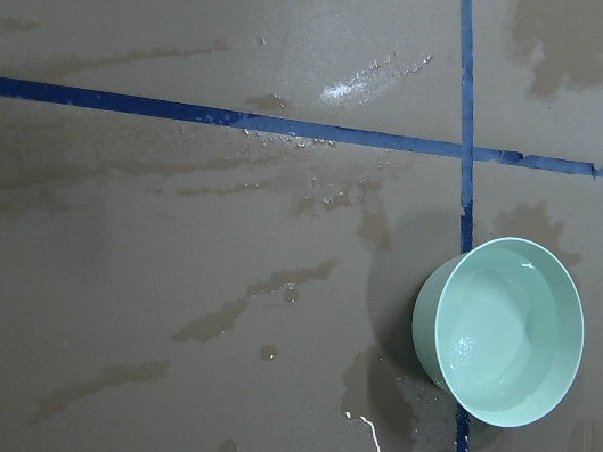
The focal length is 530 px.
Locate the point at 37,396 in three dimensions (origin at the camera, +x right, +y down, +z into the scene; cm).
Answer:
(-13.8, 8.9, 27.4)

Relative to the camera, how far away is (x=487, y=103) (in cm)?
39.5

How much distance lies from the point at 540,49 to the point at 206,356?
1.124ft

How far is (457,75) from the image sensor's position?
0.388 meters

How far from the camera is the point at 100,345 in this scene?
11.32 inches

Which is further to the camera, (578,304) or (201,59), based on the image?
(578,304)

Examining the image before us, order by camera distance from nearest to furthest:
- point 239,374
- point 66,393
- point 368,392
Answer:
1. point 66,393
2. point 239,374
3. point 368,392

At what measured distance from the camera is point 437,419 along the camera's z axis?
0.358 metres

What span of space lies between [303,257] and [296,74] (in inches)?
4.62

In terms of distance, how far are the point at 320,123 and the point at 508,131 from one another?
0.504ft

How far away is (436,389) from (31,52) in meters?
0.322

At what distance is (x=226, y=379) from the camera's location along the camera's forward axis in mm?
310

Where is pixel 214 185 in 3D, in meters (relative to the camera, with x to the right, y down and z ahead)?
(-0.052, -0.024, 0.318)

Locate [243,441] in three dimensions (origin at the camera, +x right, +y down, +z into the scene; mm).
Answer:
(-34, 128, 310)

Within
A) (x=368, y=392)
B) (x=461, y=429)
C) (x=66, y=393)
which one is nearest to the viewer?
(x=66, y=393)

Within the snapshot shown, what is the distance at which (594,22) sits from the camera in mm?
442

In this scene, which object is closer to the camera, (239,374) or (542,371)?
(239,374)

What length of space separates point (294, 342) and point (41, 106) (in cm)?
19.6

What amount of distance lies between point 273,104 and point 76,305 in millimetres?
165

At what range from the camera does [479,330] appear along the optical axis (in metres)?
0.366

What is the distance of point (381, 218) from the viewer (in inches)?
14.00

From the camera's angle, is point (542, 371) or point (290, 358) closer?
point (290, 358)

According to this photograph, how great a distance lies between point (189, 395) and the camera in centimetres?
30.2
